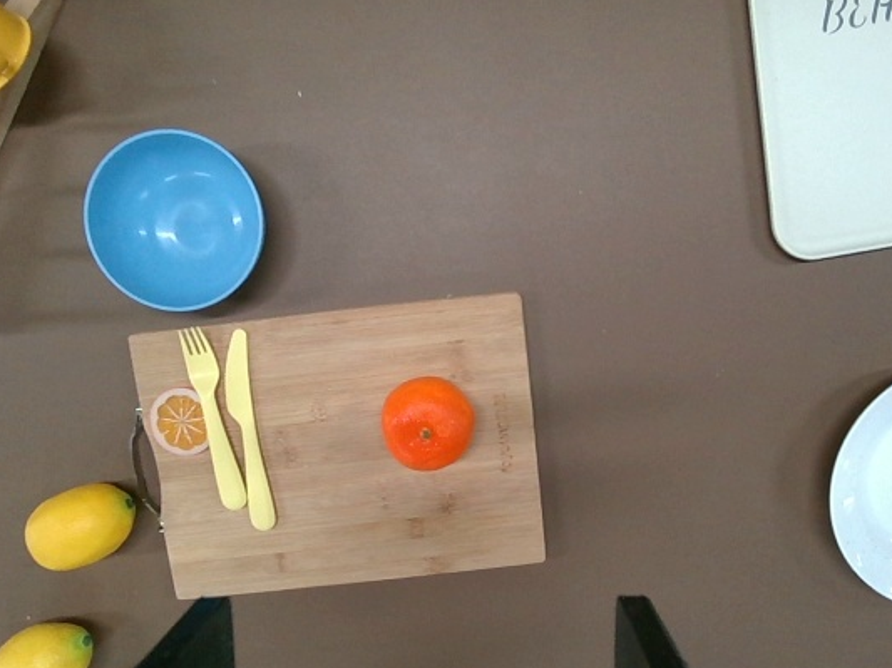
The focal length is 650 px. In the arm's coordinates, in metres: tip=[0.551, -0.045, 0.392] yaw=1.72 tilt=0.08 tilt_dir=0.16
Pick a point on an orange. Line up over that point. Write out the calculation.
Orange: at (425, 417)
Where the gripper would land: (454, 362)
Error right in the image ≈ -0.021 m
Error up in the image ≈ -0.032 m
Image right, in the arm's axes = (cos(yaw), sin(yaw)) = (cos(1.72), sin(1.72)) = (-0.149, 0.989)
Image up, in the arm's axes = (-sin(yaw), cos(yaw)) = (-0.989, -0.149)
Move = error right × image right + error up × image up = -0.021 × (-0.149, 0.989) + (-0.032) × (-0.989, -0.149) = (0.035, -0.016) m
New position = tip + move = (0.551, -0.045) + (0.035, -0.016) = (0.586, -0.061) m
Distance to move = √(0.035² + (-0.016)²) = 0.038 m
Lined up before the move (within 0.02 m)? 0.038 ≥ 0.02, so no
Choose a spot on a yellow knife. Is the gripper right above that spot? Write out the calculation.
Yellow knife: at (236, 374)
Where the gripper would land: (454, 362)
Error right in the image ≈ -0.181 m
Error up in the image ≈ -0.006 m
Image right, in the arm's axes = (cos(yaw), sin(yaw)) = (cos(1.72), sin(1.72)) = (-0.149, 0.989)
Image up, in the arm's axes = (-sin(yaw), cos(yaw)) = (-0.989, -0.149)
Move = error right × image right + error up × image up = -0.181 × (-0.149, 0.989) + (-0.006) × (-0.989, -0.149) = (0.033, -0.178) m
New position = tip + move = (0.551, -0.045) + (0.033, -0.178) = (0.584, -0.223) m
Distance to move = √(0.033² + (-0.178)²) = 0.181 m
Lined up (within 0.02 m)? 0.181 ≥ 0.02, so no
